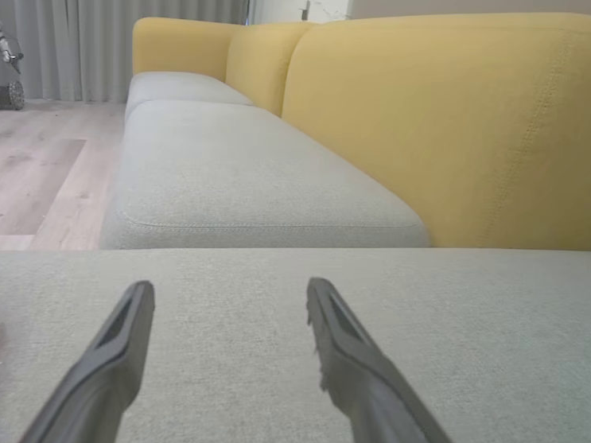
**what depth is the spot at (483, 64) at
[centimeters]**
71.1 cm

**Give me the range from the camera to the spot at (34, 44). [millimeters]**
2930 mm

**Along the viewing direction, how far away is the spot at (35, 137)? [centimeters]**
202.0 cm

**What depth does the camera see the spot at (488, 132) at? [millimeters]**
684 mm

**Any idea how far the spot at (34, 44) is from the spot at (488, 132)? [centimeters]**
354.0 cm

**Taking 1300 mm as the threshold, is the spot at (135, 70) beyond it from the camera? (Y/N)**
Y

